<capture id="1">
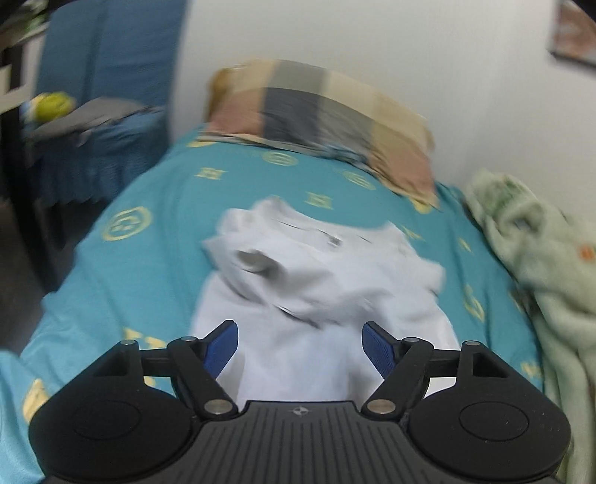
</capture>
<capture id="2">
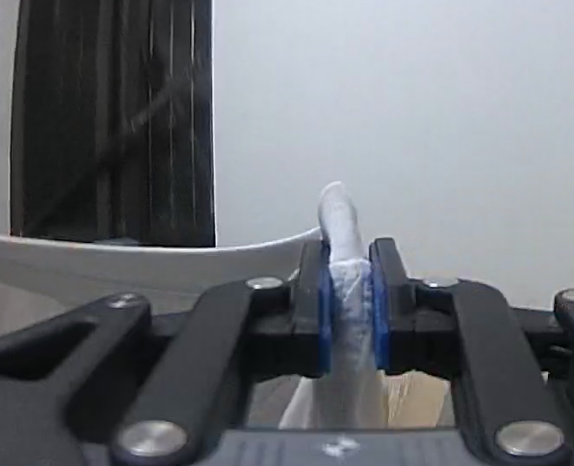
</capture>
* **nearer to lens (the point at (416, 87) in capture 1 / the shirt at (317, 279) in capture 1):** The shirt at (317, 279) in capture 1.
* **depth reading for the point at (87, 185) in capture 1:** 621 mm.
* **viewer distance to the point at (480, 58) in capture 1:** 780 mm.
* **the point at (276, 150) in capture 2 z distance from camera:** 1650 mm.
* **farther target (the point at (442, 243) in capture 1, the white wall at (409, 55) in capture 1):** The white wall at (409, 55) in capture 1.
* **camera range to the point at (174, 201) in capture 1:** 381 mm.
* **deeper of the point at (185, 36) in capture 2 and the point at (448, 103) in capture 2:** The point at (185, 36) in capture 2.
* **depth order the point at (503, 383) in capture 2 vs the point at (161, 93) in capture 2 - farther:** The point at (161, 93) in capture 2.
